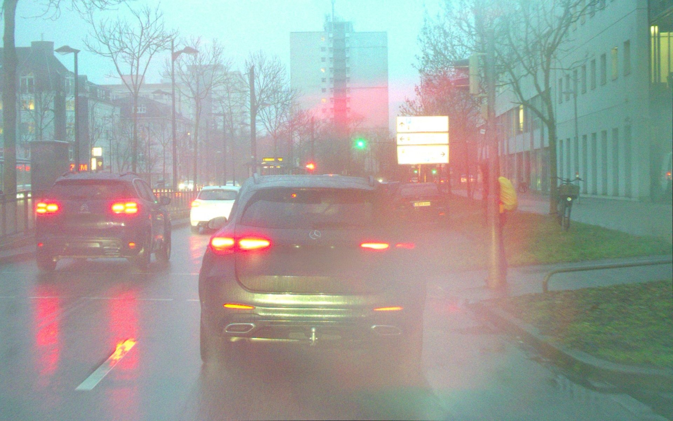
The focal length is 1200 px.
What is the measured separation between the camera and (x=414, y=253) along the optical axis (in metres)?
9.08

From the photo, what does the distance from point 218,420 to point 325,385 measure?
2.71 feet

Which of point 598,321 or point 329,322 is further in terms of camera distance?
point 598,321

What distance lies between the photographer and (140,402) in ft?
28.1

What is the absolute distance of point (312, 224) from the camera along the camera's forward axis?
8.99 m

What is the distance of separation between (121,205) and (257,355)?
10.7 m

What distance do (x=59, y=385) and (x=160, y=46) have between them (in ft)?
105

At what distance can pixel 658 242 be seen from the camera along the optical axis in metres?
21.2

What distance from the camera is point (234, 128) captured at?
352 inches

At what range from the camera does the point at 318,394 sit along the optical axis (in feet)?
29.3

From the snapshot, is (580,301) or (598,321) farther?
(580,301)

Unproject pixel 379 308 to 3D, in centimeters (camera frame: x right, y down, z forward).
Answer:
(34, 76, 900)

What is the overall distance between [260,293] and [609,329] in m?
4.05

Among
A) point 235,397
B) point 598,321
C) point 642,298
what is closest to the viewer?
point 235,397

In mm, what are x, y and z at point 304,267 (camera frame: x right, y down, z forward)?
(-224, 455, 9007)

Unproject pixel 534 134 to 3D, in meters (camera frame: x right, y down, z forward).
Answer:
(10.50, -3.74, 63.20)

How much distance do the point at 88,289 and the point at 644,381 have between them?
11.8 metres

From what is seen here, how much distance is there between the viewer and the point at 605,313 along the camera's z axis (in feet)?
41.0

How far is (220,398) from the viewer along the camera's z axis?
346 inches

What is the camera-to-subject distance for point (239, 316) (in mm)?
8957

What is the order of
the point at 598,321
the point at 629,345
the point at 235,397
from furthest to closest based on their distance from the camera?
the point at 598,321, the point at 629,345, the point at 235,397

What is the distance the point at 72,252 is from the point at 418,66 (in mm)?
45908

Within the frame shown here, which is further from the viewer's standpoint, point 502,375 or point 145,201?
point 145,201
